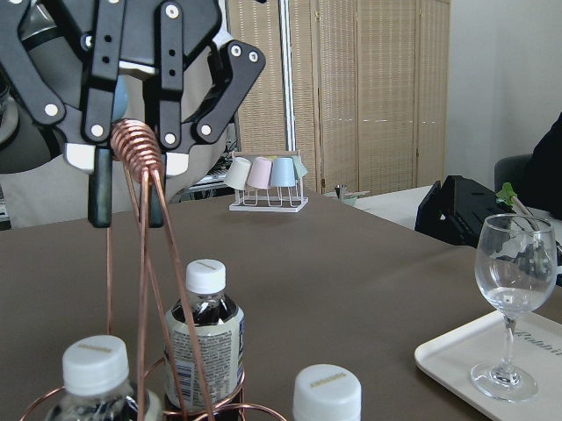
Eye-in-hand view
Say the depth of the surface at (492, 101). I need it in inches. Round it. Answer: 112 in
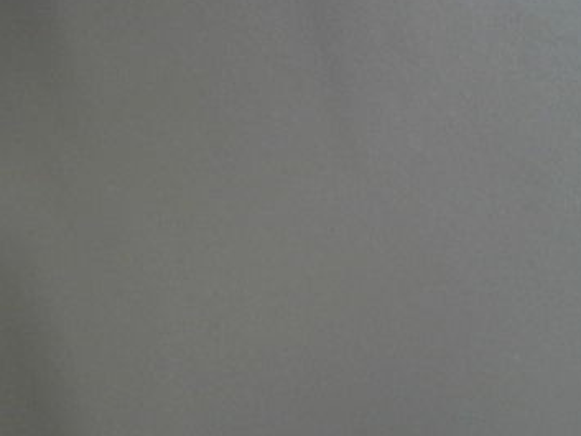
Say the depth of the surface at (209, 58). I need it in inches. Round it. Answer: 11 in
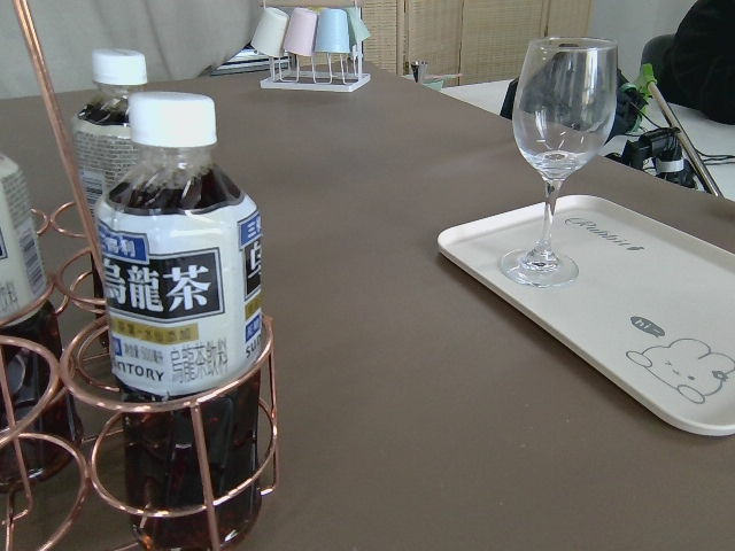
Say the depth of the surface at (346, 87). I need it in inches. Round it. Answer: 46 in
